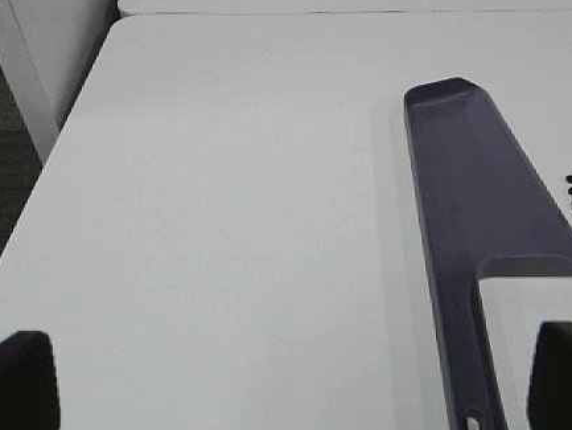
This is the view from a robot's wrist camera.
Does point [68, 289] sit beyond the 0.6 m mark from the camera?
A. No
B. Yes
A
